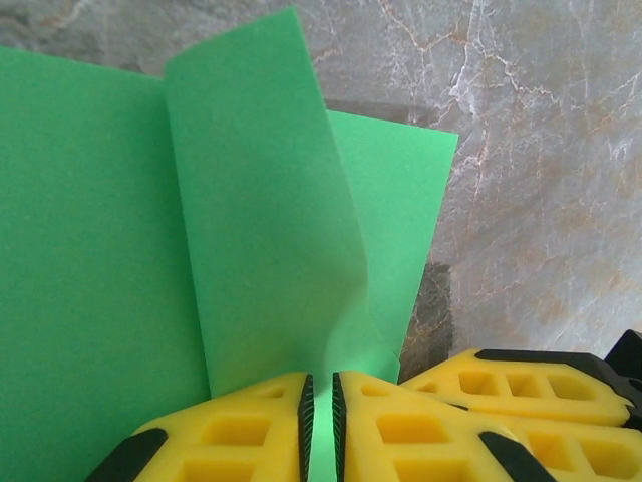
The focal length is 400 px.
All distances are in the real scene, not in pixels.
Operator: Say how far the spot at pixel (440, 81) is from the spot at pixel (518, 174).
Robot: about 2.2 inches
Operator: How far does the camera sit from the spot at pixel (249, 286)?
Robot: about 2.9 inches
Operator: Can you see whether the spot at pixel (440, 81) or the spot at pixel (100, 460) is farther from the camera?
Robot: the spot at pixel (440, 81)
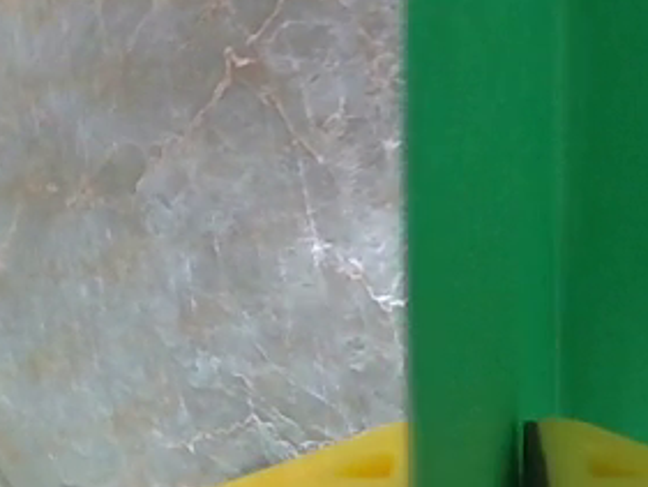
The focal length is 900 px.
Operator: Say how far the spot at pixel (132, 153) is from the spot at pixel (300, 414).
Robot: about 4.2 inches
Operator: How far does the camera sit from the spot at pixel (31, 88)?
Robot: about 14.4 inches
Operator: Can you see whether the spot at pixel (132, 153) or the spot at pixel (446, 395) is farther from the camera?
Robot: the spot at pixel (132, 153)
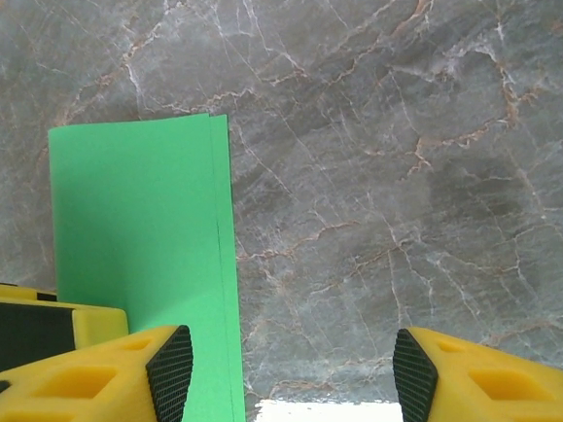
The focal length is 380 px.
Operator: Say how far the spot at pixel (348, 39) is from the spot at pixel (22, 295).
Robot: about 7.6 inches
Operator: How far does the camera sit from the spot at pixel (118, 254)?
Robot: about 7.6 inches
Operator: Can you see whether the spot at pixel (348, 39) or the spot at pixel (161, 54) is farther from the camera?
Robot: the spot at pixel (161, 54)
